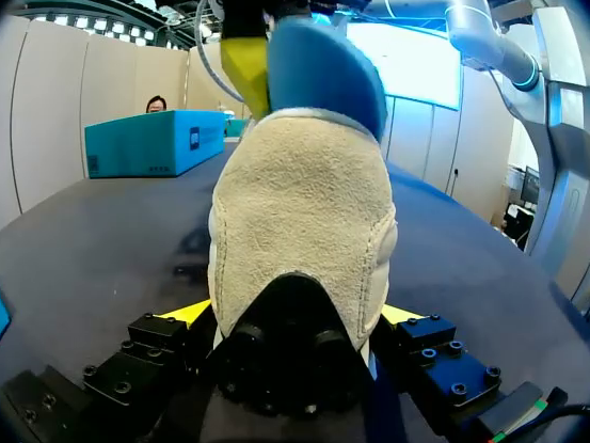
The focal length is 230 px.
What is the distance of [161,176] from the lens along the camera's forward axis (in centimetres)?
41.4

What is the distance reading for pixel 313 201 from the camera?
6.8 cm

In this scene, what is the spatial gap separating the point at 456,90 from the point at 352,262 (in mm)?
1836

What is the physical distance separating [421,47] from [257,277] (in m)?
1.929

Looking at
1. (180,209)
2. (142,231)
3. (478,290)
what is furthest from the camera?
(180,209)

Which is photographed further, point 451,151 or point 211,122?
point 451,151

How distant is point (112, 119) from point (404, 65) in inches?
107.37

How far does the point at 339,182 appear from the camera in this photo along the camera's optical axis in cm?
6.7

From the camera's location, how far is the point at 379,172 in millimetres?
69

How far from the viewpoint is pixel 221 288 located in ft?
0.234

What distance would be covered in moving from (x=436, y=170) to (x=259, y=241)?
256.5cm

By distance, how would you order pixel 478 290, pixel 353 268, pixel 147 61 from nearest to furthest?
pixel 353 268 → pixel 478 290 → pixel 147 61

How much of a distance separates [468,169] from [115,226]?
2782 mm

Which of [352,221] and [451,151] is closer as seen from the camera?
[352,221]

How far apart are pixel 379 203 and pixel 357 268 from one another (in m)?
0.022

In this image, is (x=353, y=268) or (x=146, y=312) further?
(x=146, y=312)

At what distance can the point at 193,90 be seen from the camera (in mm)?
2250

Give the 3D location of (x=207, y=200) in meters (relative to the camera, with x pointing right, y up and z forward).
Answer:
(-0.130, 0.031, 0.316)

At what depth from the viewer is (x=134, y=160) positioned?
0.393 meters

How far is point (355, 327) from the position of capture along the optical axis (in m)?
0.069

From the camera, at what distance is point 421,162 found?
1.957 metres

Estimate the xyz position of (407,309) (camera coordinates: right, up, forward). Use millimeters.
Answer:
(87, -68, 150)

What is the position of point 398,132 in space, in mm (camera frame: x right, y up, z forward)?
(1027, 874, 1947)
